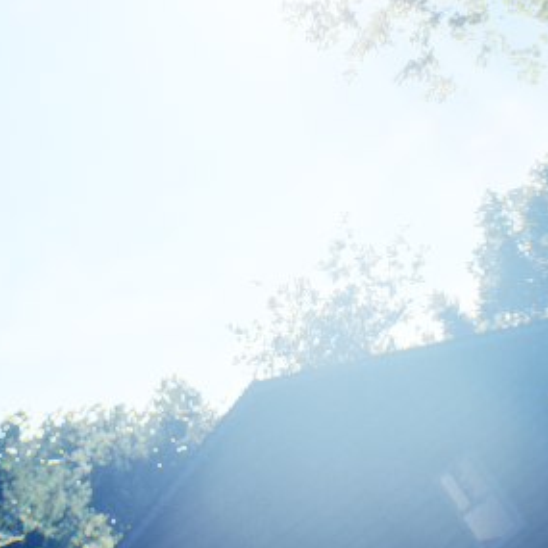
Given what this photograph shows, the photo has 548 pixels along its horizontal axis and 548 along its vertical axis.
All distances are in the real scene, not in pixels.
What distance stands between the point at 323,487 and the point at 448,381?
3279 millimetres

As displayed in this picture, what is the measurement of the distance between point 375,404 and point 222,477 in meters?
3.21

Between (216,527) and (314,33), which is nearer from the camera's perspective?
(216,527)

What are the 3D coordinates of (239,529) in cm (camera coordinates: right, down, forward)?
(-53, 440, 1116)

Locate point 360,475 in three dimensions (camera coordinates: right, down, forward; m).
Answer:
(1.67, 3.69, 11.62)

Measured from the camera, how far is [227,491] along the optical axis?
37.4ft

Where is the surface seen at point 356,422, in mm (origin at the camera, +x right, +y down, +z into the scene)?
(1664, 2816, 12036)

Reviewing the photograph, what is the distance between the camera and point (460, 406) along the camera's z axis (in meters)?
12.3

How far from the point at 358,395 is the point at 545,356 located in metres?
3.88

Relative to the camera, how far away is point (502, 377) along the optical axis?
12562mm

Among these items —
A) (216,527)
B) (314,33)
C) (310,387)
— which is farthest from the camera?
(314,33)

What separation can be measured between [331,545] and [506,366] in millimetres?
4998

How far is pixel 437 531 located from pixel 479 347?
373cm

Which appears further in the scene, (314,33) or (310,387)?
(314,33)

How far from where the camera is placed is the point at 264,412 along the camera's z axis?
12.0m

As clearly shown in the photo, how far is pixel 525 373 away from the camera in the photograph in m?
12.6

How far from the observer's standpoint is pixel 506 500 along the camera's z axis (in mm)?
11561

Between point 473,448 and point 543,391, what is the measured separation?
78.9 inches

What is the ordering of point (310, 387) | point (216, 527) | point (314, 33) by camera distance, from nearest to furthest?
point (216, 527) < point (310, 387) < point (314, 33)

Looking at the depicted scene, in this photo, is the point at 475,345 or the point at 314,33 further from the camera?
the point at 314,33

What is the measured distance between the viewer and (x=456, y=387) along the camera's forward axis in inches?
489

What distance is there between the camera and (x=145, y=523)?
10648mm

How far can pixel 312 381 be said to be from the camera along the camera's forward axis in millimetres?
12340
